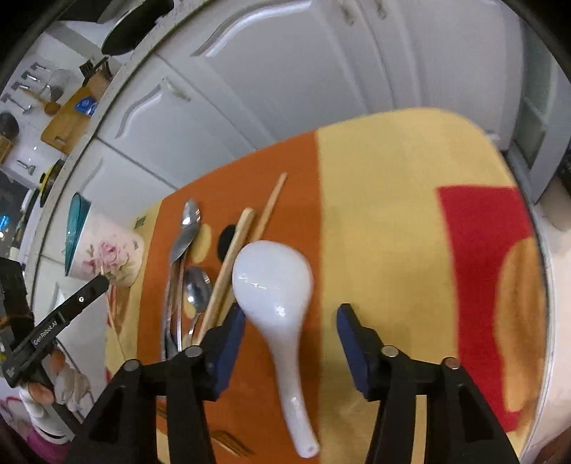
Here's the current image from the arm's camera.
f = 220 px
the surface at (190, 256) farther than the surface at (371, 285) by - 9.5 cm
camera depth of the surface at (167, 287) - 20.8 cm
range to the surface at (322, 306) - 13.3 cm
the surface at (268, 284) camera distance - 11.9 cm
